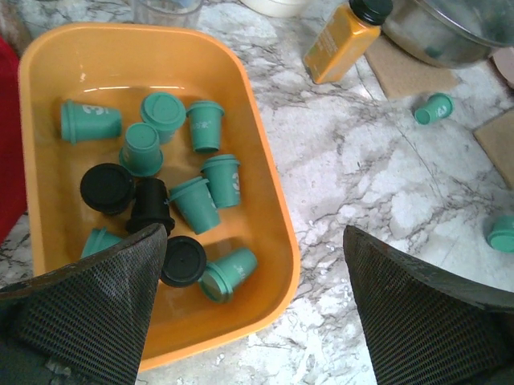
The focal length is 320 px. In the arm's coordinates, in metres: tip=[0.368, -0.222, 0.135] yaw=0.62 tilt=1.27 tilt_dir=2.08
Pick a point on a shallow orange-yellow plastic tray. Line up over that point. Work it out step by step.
Shallow orange-yellow plastic tray: pixel (102, 64)
Where the gripper would land: (206, 260)
Offset right in the picture ≈ -0.096 m
Offset up in the picture ≈ 0.158 m
Picture right, in the arm's axes = (cos(yaw), sin(yaw)) = (cos(0.62), sin(0.62)) = (0.814, 0.581)
Picture up, in the arm's axes = (-sin(yaw), cos(yaw)) = (-0.581, 0.814)
Move = offset right × picture right + offset up × picture up = -0.096 × (0.814, 0.581) + 0.158 × (-0.581, 0.814) = (-0.170, 0.073) m
Target = tip + move = (0.368, -0.222) + (-0.170, 0.073) = (0.198, -0.149) m
Distance to move = √((-0.170)² + 0.073²) = 0.185 m
Lined up before moving (within 0.02 m)? 0.185 ≥ 0.02, so no
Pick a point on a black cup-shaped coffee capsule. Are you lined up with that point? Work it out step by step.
Black cup-shaped coffee capsule: pixel (108, 188)
Where the gripper would land: (206, 260)
Offset right in the picture ≈ -0.073 m
Offset up in the picture ≈ 0.046 m
Picture right, in the arm's axes = (cos(yaw), sin(yaw)) = (cos(0.62), sin(0.62)) = (0.814, 0.581)
Picture up, in the arm's axes = (-sin(yaw), cos(yaw)) = (-0.581, 0.814)
Move = offset right × picture right + offset up × picture up = -0.073 × (0.814, 0.581) + 0.046 × (-0.581, 0.814) = (-0.086, -0.005) m
Target = tip + move = (0.368, -0.222) + (-0.086, -0.005) = (0.282, -0.227) m
Distance to move = √((-0.086)² + (-0.005)²) = 0.086 m
Lined up (within 0.02 m)? 0.086 ≥ 0.02, so no
